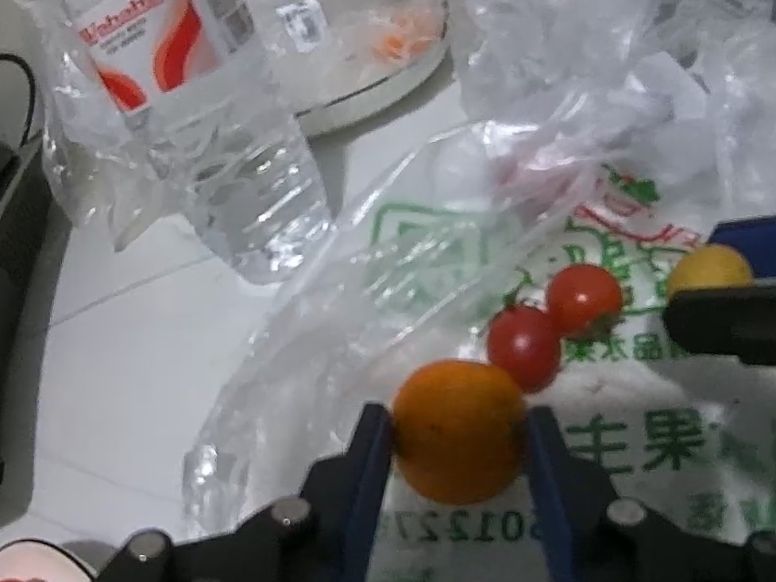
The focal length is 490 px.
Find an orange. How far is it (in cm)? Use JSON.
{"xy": [459, 411], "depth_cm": 11.8}
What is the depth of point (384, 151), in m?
0.28
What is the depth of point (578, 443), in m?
0.15
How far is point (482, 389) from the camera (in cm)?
12.3
